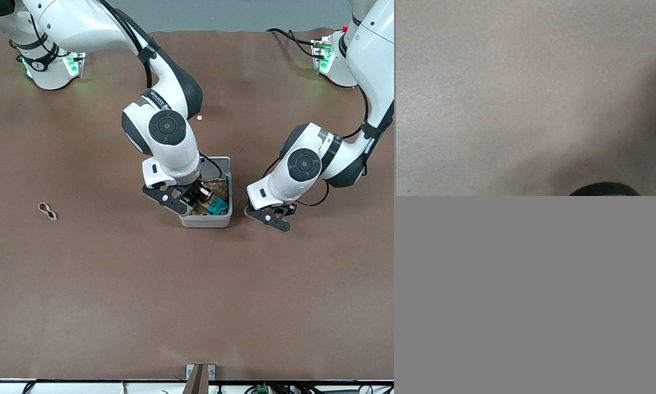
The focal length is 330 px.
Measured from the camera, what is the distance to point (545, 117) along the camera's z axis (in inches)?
6.66

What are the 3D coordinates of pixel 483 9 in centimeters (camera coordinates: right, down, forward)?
(-2.0, -4.3, 16.6)

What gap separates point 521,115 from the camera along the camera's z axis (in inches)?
6.69

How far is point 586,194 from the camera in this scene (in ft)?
0.527

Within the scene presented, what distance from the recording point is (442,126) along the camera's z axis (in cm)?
17.3

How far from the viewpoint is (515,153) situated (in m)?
0.172

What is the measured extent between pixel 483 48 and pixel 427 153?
0.062 m

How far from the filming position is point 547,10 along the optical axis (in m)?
0.164

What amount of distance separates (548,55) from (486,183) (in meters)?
0.075

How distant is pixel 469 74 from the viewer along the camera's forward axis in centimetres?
17.0

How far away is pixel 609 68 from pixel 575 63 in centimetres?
1.7

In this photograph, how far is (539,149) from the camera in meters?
0.171

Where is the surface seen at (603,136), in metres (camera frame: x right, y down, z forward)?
(0.041, 0.020, 0.168)

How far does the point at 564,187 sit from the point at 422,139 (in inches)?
3.08

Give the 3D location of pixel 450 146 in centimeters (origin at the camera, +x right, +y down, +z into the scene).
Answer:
(-3.9, 2.5, 17.4)

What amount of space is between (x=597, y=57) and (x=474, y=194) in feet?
0.319

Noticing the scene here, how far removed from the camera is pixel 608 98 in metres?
0.166

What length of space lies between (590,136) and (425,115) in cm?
8.5
